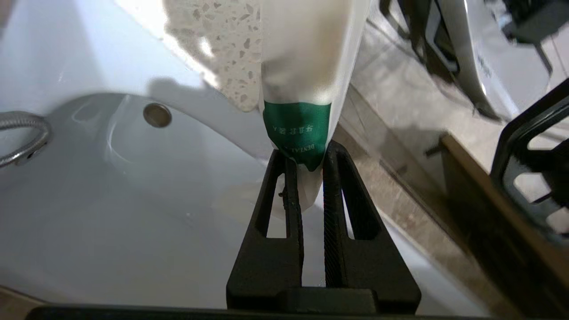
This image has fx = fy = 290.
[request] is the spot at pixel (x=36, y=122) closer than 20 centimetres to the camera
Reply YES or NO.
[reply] NO
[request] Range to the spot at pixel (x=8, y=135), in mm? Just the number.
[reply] 350
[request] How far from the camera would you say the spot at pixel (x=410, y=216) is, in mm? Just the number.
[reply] 561
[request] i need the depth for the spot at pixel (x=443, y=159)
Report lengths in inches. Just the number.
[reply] 43.6
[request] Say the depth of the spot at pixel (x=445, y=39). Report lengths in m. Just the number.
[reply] 0.734
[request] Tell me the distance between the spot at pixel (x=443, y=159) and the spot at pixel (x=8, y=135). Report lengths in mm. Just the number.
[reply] 1212
